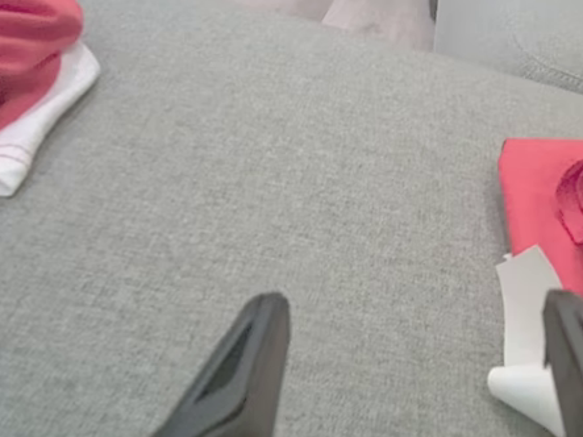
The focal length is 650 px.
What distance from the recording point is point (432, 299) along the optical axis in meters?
0.20

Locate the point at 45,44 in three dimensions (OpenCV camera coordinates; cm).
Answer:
(-8.8, -6.3, 26.0)

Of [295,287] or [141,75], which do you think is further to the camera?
[141,75]

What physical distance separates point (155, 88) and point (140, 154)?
2.21 inches

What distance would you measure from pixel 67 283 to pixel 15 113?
0.08m

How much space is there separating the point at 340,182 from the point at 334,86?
9.0cm

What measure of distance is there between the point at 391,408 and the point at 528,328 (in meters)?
0.06

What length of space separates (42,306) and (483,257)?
0.455 feet

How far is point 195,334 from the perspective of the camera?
0.595ft

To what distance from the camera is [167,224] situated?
0.708 feet

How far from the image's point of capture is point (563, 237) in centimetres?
21.7

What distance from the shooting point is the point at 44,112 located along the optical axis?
24.3 cm

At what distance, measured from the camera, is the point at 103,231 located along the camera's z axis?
20.9cm

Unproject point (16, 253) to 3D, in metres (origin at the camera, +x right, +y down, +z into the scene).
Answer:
(-0.076, 0.010, 0.198)

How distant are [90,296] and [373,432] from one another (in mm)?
86

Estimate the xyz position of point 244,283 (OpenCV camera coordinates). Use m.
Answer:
(-0.013, 0.020, 0.198)

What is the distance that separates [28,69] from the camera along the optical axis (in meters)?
0.25

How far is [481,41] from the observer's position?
747 millimetres

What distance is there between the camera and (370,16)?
5.478ft
